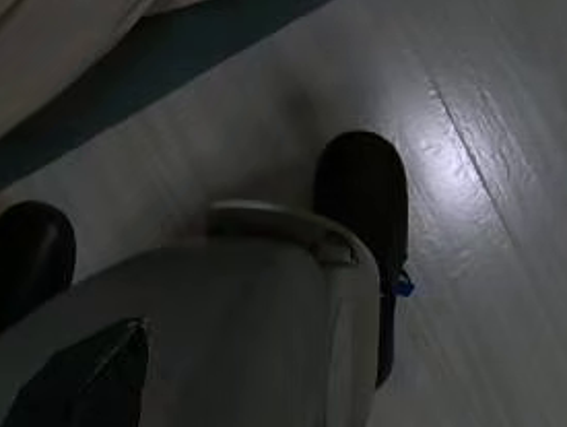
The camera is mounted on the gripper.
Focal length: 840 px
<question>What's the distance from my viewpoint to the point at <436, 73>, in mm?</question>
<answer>Around 620 mm.</answer>
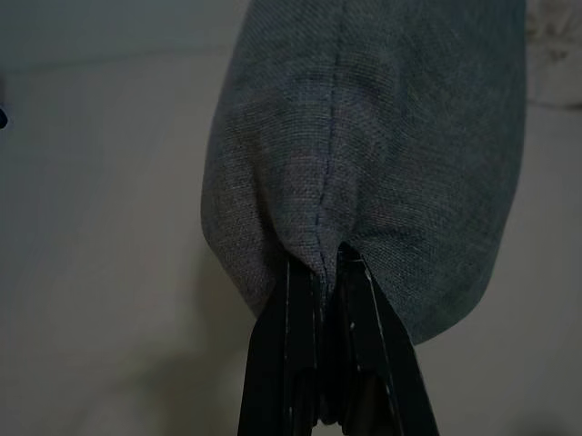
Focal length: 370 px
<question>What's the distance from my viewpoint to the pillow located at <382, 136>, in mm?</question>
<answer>Around 100 mm.</answer>
